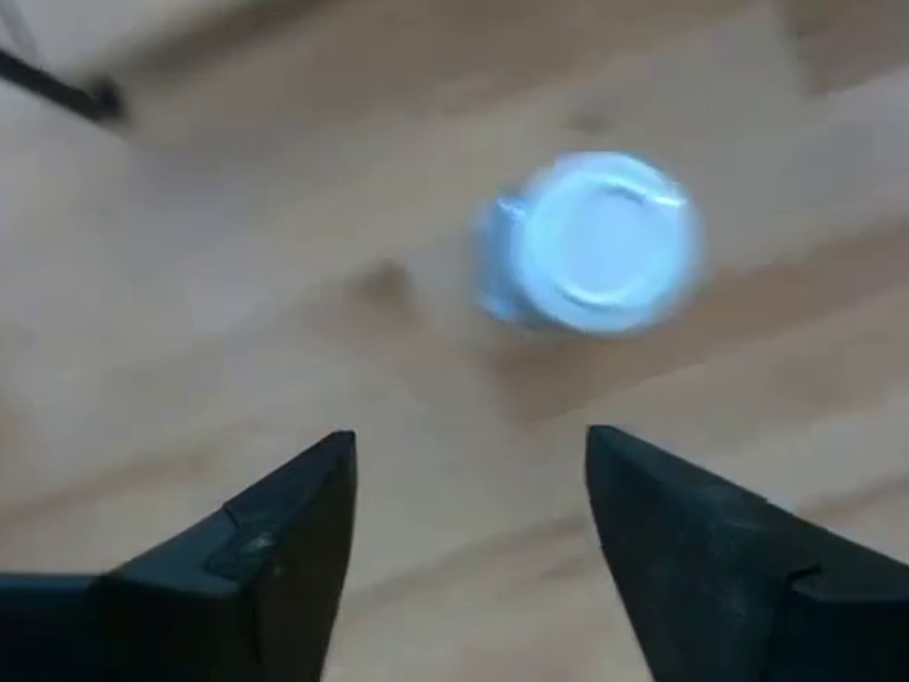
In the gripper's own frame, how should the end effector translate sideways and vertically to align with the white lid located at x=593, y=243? right 4 centimeters, then up 3 centimeters
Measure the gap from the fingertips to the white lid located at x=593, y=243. around 7 centimeters
